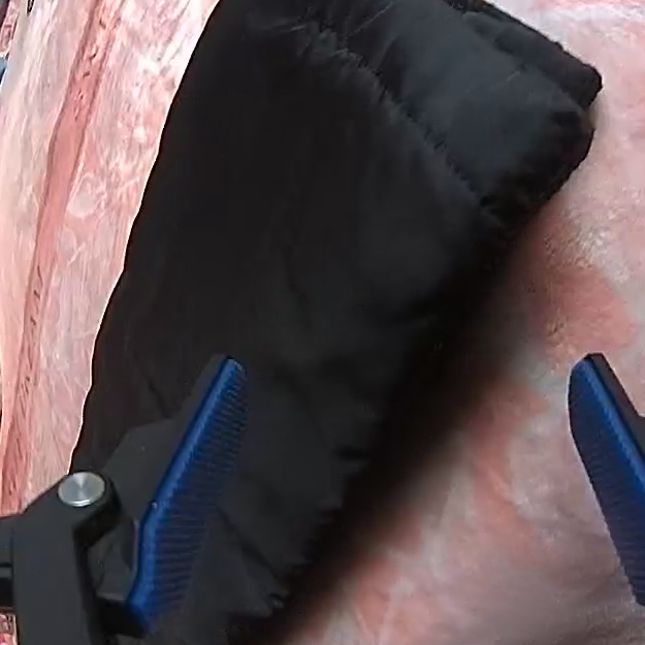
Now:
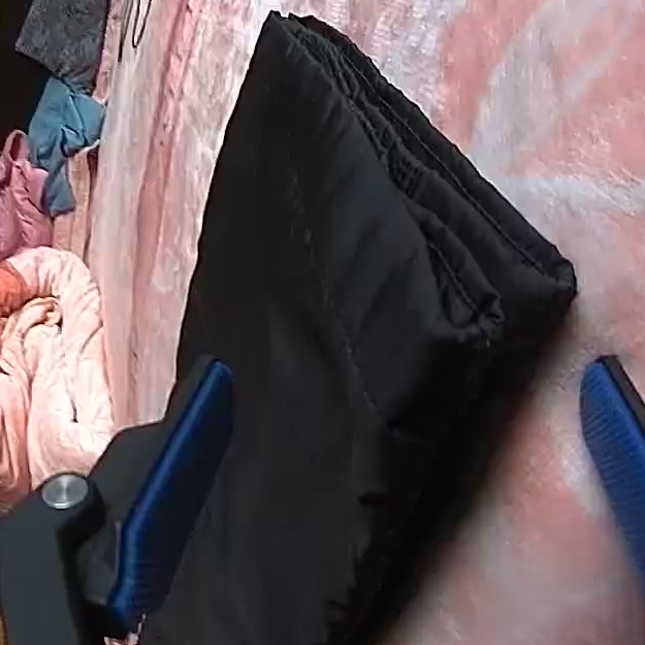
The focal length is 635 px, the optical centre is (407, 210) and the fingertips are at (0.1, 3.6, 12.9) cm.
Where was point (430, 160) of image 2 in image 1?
out of view
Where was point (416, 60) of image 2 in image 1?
out of view
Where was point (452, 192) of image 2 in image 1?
[492, 20]
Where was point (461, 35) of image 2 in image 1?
out of view
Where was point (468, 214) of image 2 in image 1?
[513, 30]
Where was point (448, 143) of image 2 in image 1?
out of view
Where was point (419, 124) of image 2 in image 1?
out of view
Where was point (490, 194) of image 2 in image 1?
[520, 23]
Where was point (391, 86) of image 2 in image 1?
out of view
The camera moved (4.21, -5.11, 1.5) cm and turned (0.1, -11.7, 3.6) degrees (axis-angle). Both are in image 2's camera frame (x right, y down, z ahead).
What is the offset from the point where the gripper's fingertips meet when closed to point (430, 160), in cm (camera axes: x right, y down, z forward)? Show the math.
Match in image 1: out of view, so can't triangulate
Estimated depth ≈ 15.4 cm
Right of the camera = (x − centre x) × depth ÷ focal length = (430 − 407) × 15.4 ÷ 635 = 0.6 cm
Down from the camera = (y − centre y) × depth ÷ focal length = (160 − 210) × 15.4 ÷ 635 = -1.2 cm
Offset = (right, down, depth) − fingertips = (0.6, -1.2, 15.4) − (0.1, 3.6, 12.9) = (0.5, -4.8, 2.5) cm
Would the fingertips close on that exact spot? no
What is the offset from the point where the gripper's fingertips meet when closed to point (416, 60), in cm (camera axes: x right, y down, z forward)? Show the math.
Match in image 1: out of view, so can't triangulate
Estimated depth ≈ 18.6 cm
Right of the camera = (x − centre x) × depth ÷ focal length = (416 − 407) × 18.6 ÷ 635 = 0.3 cm
Down from the camera = (y − centre y) × depth ÷ focal length = (60 − 210) × 18.6 ÷ 635 = -4.4 cm
Offset = (right, down, depth) − fingertips = (0.3, -4.4, 18.6) − (0.1, 3.6, 12.9) = (0.2, -8.0, 5.7) cm
Would the fingertips close on that exact spot? no
